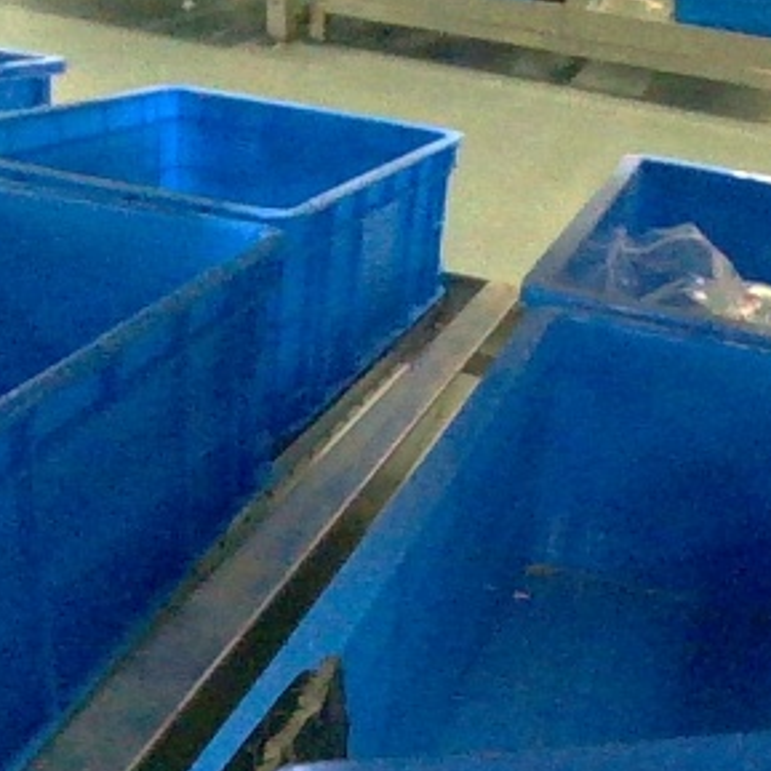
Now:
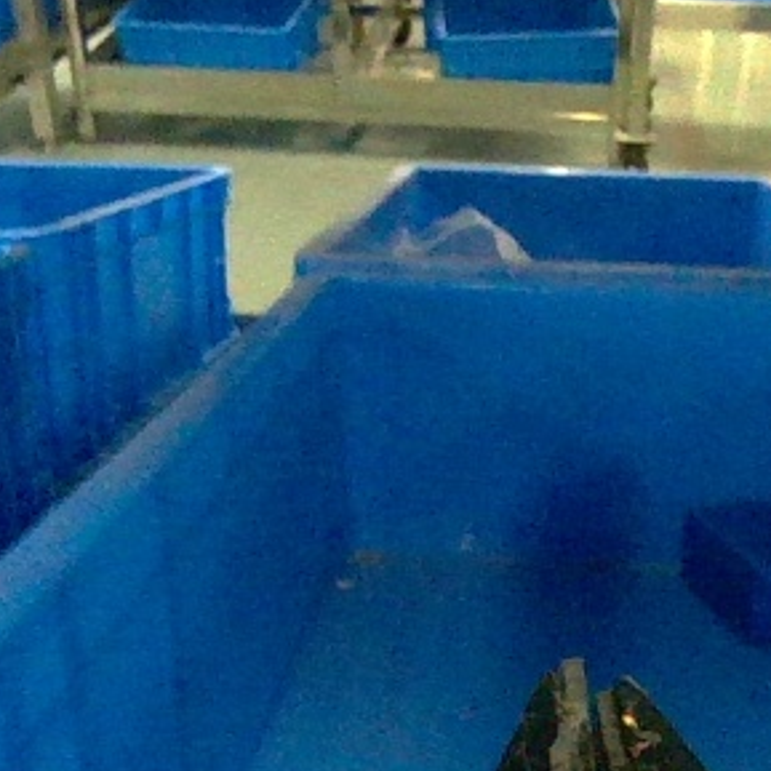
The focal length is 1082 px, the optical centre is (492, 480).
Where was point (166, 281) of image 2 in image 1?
[389, 248]
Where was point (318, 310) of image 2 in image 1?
[542, 351]
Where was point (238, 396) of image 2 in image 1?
[470, 461]
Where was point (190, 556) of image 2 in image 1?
[413, 616]
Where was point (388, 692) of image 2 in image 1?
[549, 717]
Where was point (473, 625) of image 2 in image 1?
[634, 661]
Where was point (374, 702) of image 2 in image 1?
[536, 725]
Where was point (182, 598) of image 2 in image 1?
[402, 654]
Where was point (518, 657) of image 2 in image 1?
[673, 703]
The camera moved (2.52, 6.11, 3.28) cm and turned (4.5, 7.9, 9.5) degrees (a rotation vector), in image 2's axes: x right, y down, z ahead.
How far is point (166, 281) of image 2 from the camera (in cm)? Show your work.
In image 1: (389, 248)
Lens distortion: small
Corrected for the turn = (389, 248) rotated by (-4.5, -7.9, -9.5) degrees = (208, 363)
Disparity in y = 363 - 281 = 82 px
Pixels from centre = 363 - 480 = -117 px
Depth = (focal length * move down - pixels from centre * move ahead) / disparity = (1082 * 6.11 - (-117) * 3.28) / 82 = (6611.02 - (-383.76)) / 82 = 6994.78 / 82 = 85.3 cm
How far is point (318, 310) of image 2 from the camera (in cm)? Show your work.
In image 1: (542, 351)
Lens distortion: small
Corrected for the turn = (542, 351) rotated by (-4.5, -7.9, -9.5) degrees = (378, 442)
Disparity in y = 442 - 310 = 132 px
Pixels from centre = 442 - 480 = -38 px
Depth = (focal length * move down - pixels from centre * move ahead) / disparity = (1082 * 6.11 - (-38) * 3.28) / 132 = (6611.02 - (-124.64)) / 132 = 6735.66 / 132 = 51.0 cm
